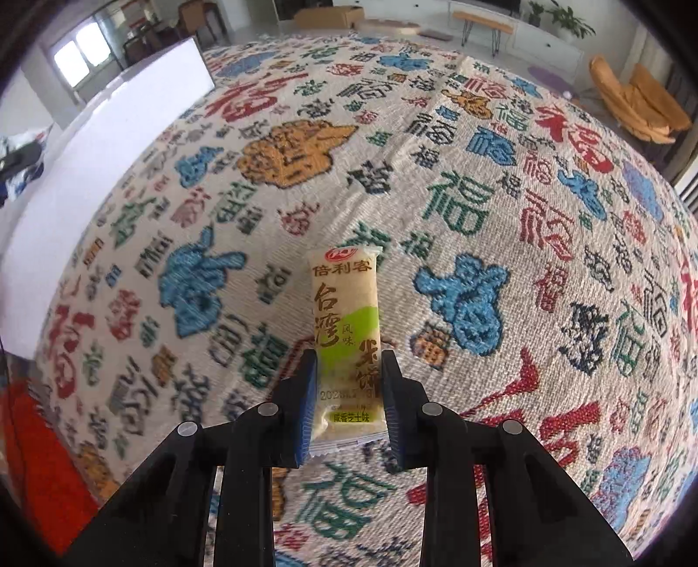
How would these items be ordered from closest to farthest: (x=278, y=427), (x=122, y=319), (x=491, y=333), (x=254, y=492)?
(x=254, y=492) → (x=278, y=427) → (x=491, y=333) → (x=122, y=319)

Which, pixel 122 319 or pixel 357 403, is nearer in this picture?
pixel 357 403

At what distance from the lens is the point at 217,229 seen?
0.177m

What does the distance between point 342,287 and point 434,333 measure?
5.5 cm

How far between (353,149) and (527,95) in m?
0.270

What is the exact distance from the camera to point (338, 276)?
0.403 ft

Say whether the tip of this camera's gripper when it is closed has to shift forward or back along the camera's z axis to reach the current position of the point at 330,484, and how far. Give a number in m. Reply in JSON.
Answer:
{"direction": "back", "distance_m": 0.019}

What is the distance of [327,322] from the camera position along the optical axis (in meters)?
0.119

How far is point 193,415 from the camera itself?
129 mm

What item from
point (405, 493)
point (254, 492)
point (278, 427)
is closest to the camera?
point (254, 492)

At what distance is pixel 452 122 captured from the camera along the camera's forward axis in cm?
19.7

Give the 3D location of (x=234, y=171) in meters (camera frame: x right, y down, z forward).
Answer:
(-0.094, -0.099, 0.198)

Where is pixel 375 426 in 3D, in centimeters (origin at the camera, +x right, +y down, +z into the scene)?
(1.4, 6.3, 11.1)

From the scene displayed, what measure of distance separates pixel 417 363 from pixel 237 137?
0.251m

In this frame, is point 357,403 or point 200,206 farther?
point 200,206

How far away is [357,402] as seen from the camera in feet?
0.362

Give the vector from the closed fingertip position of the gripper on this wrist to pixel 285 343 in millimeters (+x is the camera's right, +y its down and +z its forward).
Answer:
(-34, -7, 12)

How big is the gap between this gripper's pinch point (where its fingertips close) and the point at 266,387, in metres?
0.046

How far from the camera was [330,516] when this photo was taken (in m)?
0.103

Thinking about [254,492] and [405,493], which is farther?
[405,493]

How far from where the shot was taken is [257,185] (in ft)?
0.614

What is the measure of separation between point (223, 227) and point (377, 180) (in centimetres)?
11.4

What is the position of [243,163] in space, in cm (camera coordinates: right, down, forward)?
(-8.7, -10.7, 20.0)

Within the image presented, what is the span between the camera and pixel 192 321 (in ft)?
0.499

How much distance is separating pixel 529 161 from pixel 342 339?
0.214 metres

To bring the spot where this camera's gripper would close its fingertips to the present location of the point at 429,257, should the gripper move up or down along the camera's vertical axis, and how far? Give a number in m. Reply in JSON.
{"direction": "up", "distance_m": 0.055}

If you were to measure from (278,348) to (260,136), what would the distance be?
19.3cm
